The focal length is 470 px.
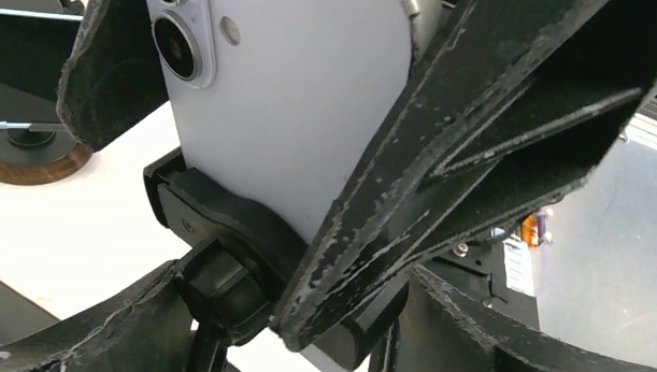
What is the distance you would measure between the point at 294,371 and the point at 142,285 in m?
0.227

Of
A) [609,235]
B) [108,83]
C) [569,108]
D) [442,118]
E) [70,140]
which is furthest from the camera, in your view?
[609,235]

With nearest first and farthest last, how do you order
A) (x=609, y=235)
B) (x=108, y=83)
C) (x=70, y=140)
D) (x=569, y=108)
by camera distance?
(x=569, y=108) < (x=108, y=83) < (x=70, y=140) < (x=609, y=235)

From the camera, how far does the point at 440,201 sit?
0.289 ft

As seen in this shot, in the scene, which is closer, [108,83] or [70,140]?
[108,83]

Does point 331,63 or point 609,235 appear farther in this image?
point 609,235

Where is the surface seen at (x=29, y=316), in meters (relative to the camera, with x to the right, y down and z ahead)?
(-0.173, 0.075, 0.254)

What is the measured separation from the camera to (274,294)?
111 millimetres

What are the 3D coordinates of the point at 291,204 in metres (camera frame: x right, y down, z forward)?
(-0.009, 0.004, 0.106)

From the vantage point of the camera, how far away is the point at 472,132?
0.245 ft

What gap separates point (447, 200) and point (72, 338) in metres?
0.074

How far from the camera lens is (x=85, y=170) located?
1.200 feet

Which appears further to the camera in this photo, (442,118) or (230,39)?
(230,39)

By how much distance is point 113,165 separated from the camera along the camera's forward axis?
1.240 feet

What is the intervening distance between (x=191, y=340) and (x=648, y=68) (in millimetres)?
128

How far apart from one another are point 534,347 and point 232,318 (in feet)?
0.220

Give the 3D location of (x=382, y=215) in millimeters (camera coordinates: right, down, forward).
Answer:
(8, 5, 71)

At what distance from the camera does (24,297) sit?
0.876ft

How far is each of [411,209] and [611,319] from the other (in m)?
0.467

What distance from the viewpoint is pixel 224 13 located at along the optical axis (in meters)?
0.090

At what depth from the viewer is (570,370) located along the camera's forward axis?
0.066 m

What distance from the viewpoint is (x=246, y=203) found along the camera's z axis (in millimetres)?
116

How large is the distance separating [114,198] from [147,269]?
0.229 ft
